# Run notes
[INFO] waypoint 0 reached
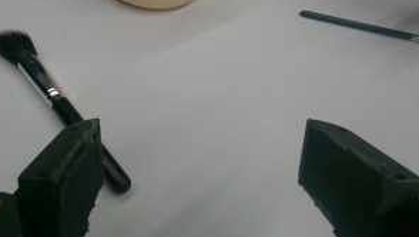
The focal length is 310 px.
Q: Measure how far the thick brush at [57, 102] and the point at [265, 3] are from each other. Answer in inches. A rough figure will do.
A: 9
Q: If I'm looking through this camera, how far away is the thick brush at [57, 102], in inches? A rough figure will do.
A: 8
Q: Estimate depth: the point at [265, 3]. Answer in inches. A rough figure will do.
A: 13
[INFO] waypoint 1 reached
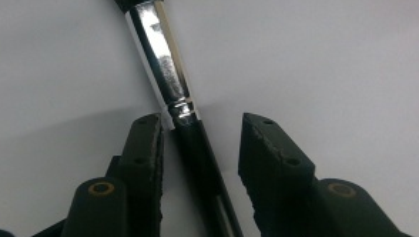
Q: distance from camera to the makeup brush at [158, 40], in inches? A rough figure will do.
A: 4
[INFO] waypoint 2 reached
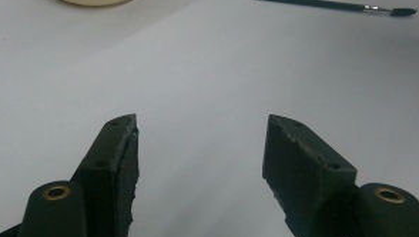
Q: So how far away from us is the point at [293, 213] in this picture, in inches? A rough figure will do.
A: 3
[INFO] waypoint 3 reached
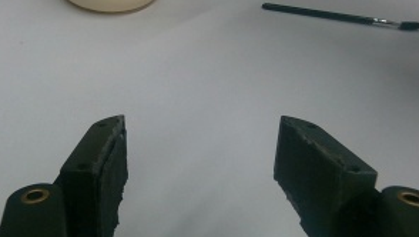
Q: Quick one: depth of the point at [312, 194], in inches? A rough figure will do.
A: 3
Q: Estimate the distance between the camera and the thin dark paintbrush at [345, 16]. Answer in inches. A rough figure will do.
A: 13
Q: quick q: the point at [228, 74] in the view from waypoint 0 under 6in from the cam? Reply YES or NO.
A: NO
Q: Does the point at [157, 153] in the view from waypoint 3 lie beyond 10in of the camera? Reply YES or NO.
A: NO
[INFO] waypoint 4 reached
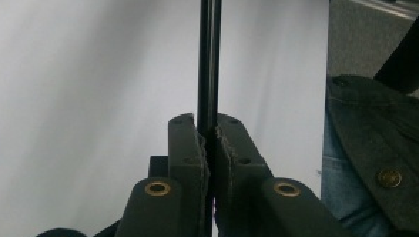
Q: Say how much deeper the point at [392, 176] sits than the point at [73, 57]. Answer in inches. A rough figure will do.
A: 4
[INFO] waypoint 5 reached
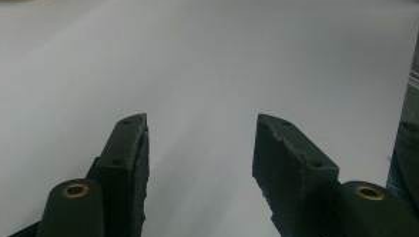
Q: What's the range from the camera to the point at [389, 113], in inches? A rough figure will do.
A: 10
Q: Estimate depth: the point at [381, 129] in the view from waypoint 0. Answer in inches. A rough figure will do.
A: 10
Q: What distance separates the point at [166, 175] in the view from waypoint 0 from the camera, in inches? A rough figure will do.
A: 7
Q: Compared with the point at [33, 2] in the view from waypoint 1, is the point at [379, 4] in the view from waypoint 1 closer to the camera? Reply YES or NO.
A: NO
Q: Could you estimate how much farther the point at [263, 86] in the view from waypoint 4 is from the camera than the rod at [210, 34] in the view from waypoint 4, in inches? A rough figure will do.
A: 5
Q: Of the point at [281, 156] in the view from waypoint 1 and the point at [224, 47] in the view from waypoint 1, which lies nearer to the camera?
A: point at [281, 156] in the view from waypoint 1
